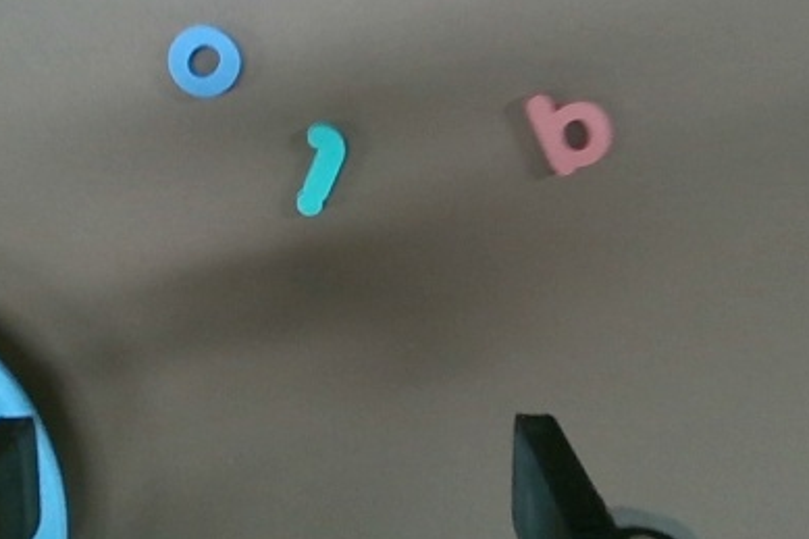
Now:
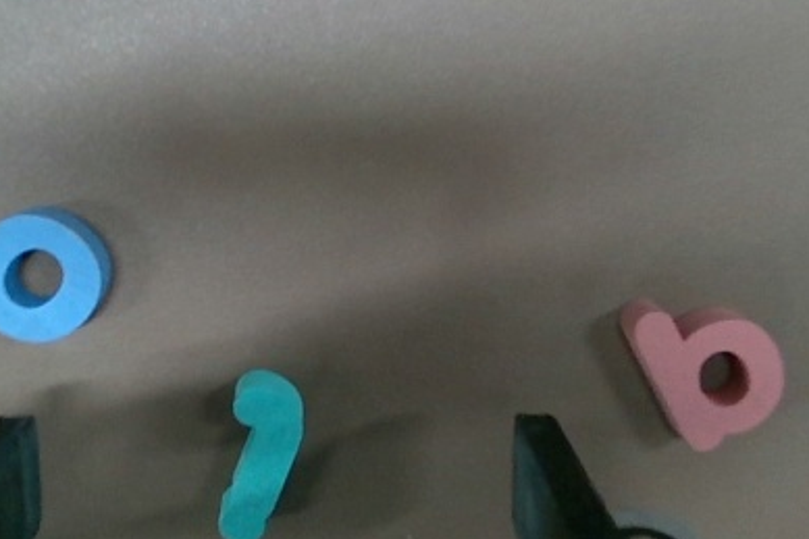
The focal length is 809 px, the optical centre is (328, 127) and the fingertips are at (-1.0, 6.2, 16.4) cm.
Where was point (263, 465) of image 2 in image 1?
[322, 171]
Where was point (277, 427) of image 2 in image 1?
[331, 151]
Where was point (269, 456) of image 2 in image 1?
[326, 167]
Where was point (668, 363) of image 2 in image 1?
[547, 126]
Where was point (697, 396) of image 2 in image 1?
[562, 145]
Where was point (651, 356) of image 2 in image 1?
[537, 120]
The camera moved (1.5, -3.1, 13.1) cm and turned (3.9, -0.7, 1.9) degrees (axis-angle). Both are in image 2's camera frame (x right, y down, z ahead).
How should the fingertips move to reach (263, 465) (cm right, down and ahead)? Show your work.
Match in image 1: (322, 171)
Lens distortion: small
With the camera's turn undone = (322, 171) rotated by (-3.9, 0.7, -1.9) degrees = (334, 227)
Disparity in y = 227 − 465 = -238 px
Pixels from centre = 227 − 127 = 100 px
Depth = (focal length × move down − pixels from centre × move ahead) ÷ disparity = (809 × (-3.1) − 100 × 13.1) ÷ (-238) = (-2507.9 − 1310) ÷ (-238) = -3817.9 ÷ (-238) = 16.0 cm
Right of the camera = (x − centre x) × depth ÷ focal length = (263 − 328) × 16.0 ÷ 809 = -1.3 cm
Down from the camera = (y − centre y) × depth ÷ focal length = (465 − 127) × 16.0 ÷ 809 = 6.7 cm
Offset = (right, down, depth) − fingertips = (-1.3, 6.7, 16.0) − (-1.0, 6.2, 16.4) = (-0.3, 0.5, -0.4) cm
Between the fingers? yes
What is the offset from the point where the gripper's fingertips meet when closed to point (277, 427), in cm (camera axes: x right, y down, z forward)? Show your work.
Match in image 1: (331, 151)
Lens distortion: small
With the camera's turn undone = (331, 151) rotated by (-3.9, 0.7, -1.9) degrees = (343, 206)
Disparity in y = 206 − 427 = -221 px
Pixels from centre = 206 − 127 = 79 px
Depth = (focal length × move down − pixels from centre × move ahead) ÷ disparity = (809 × (-3.1) − 79 × 13.1) ÷ (-221) = (-2507.9 − 1034.9) ÷ (-221) = -3542.8 ÷ (-221) = 16.0 cm
Right of the camera = (x − centre x) × depth ÷ focal length = (277 − 328) × 16.0 ÷ 809 = -1.0 cm
Down from the camera = (y − centre y) × depth ÷ focal length = (427 − 127) × 16.0 ÷ 809 = 5.9 cm
Offset = (right, down, depth) − fingertips = (-1.0, 5.9, 16.0) − (-1.0, 6.2, 16.4) = (0.0, -0.3, -0.4) cm
Between the fingers? yes
